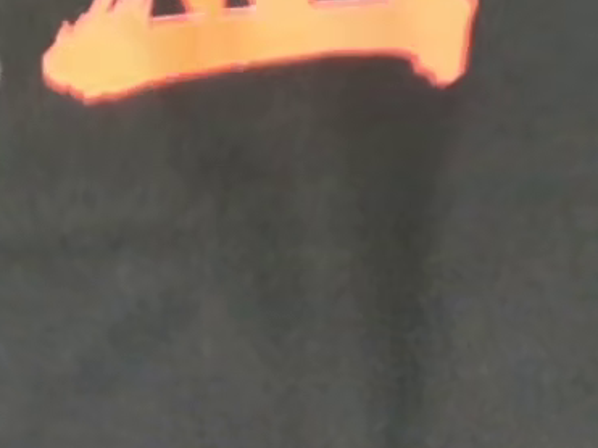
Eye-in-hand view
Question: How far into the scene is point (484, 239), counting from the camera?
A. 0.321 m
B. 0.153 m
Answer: B. 0.153 m

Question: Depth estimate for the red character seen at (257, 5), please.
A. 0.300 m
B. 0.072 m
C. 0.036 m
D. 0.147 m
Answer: D. 0.147 m

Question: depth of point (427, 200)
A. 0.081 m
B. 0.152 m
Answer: B. 0.152 m

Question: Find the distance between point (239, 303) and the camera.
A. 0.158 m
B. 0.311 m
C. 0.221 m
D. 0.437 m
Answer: A. 0.158 m

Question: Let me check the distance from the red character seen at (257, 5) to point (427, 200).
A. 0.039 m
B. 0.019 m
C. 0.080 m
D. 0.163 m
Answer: A. 0.039 m

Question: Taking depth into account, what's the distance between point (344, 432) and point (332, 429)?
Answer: 0.002 m.

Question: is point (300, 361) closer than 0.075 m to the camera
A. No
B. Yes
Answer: A. No

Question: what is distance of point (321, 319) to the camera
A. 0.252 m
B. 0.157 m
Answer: B. 0.157 m

